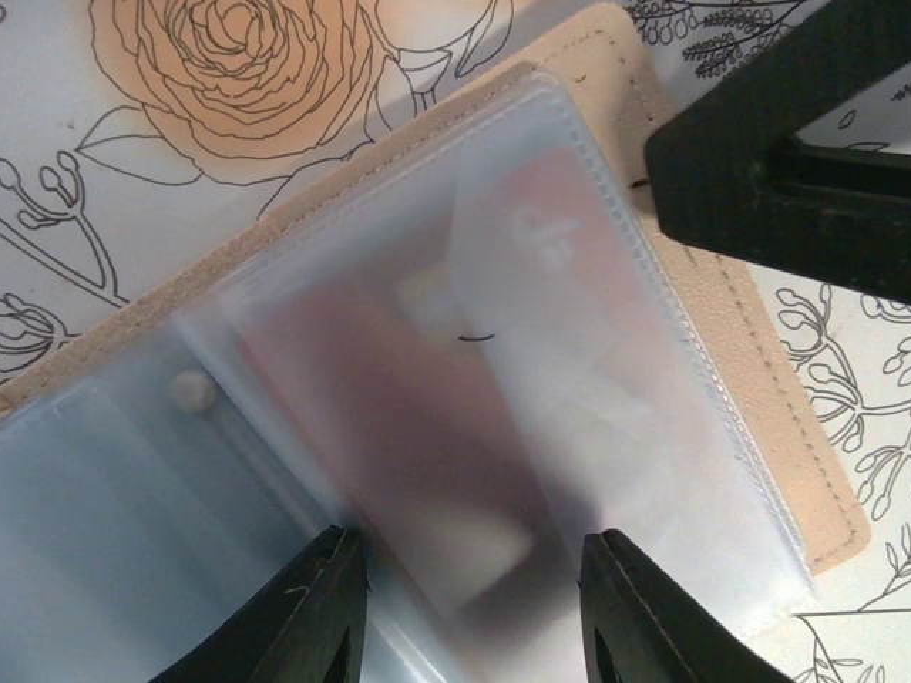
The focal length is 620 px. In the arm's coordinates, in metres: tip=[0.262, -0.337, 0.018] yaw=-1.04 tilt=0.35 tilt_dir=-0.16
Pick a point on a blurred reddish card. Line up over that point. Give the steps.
Blurred reddish card: at (413, 456)
Going straight down, the gripper lands at: (475, 562)
Gap right in the picture: about -0.009 m
Gap up in the picture: about 0.018 m
Picture right, in the arm's axes = (cos(yaw), sin(yaw)) = (cos(-1.04), sin(-1.04)) = (0.506, -0.862)
Picture up, in the arm's axes = (-sin(yaw), cos(yaw)) = (0.862, 0.506)
Move = gap right * picture right + gap up * picture up = -0.009 * (0.506, -0.862) + 0.018 * (0.862, 0.506) = (0.011, 0.017) m
New position = tip + move = (0.262, -0.337) + (0.011, 0.017) = (0.273, -0.320) m
Length of the move = sqrt(0.011^2 + 0.017^2) = 0.02025 m
Lined up to begin with (within 0.02 m)? 0.02025 >= 0.02, so no
